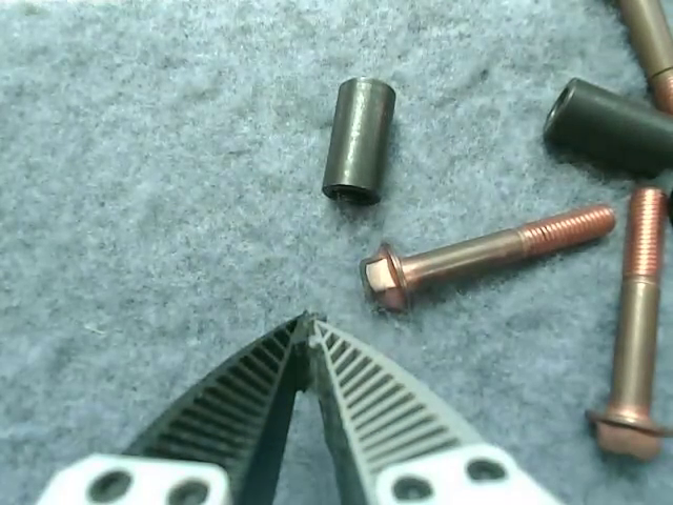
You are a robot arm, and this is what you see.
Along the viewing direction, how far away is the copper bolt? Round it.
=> 13 centimetres
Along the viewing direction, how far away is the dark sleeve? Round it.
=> 14 centimetres
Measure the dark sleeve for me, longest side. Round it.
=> 4 centimetres
